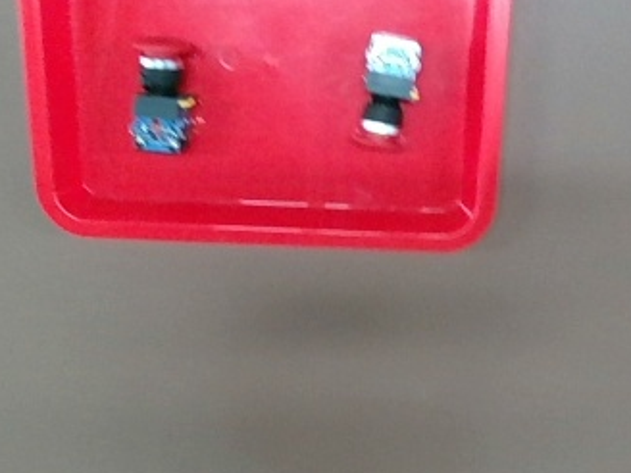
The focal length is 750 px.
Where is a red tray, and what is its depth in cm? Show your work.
Location: (279, 145)
Endpoints: (21, 36), (507, 58)
Apparent size = √((507 - 21)² + (58 - 36)²) = 486 px
Actual size ≈ 33.2 cm
Depth = focal length × actual size / apparent size = 750 × 33.2 / 486 = 51.2 cm
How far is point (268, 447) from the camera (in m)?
0.63
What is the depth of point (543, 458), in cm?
63.0
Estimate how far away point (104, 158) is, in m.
0.56
